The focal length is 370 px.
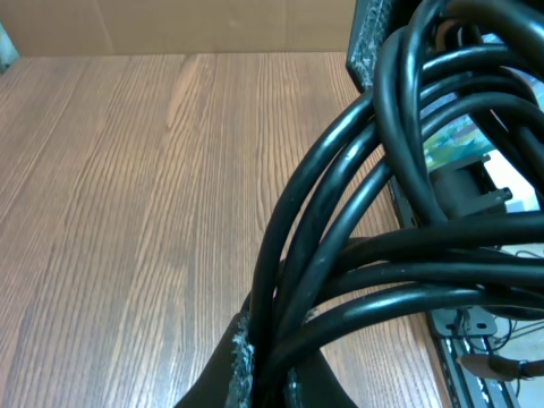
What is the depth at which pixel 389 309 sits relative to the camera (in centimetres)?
7.5

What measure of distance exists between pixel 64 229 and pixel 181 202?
0.17 meters

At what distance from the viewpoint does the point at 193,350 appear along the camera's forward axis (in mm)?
420

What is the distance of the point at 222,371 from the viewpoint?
6.6cm

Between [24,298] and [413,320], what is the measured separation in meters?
0.48

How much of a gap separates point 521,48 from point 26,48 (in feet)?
3.26

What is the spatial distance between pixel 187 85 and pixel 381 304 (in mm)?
747

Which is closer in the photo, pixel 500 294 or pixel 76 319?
pixel 500 294

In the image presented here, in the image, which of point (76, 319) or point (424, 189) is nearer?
point (424, 189)

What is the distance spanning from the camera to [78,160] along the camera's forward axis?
61.4cm

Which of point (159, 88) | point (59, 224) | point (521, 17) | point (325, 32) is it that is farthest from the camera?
point (325, 32)

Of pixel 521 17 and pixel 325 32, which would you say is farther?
pixel 325 32

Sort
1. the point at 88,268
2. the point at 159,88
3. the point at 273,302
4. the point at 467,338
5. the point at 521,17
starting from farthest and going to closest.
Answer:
the point at 159,88 > the point at 88,268 > the point at 467,338 > the point at 273,302 > the point at 521,17

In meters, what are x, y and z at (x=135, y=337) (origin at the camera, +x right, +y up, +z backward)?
(-0.159, -0.155, -0.430)

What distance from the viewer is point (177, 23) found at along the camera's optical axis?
77.0cm

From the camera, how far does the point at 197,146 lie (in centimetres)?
63.3

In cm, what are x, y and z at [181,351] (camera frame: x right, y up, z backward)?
(-10.2, -16.8, -41.9)

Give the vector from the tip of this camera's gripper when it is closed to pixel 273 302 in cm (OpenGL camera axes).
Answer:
(0.0, 1.0, 0.6)

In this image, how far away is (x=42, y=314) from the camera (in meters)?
0.45

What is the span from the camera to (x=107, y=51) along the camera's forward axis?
0.81m

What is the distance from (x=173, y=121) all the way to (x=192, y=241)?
0.27 m

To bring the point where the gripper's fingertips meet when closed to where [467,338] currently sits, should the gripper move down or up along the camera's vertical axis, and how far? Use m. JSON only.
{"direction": "down", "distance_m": 0.113}

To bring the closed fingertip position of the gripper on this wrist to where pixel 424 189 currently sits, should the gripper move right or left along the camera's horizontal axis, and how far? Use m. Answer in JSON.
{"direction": "right", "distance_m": 0.032}

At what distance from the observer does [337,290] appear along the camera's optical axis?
8.6cm

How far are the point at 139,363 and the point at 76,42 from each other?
2.333ft

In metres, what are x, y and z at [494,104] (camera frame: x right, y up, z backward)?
(0.052, 0.023, -0.084)

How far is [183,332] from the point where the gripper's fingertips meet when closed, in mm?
373
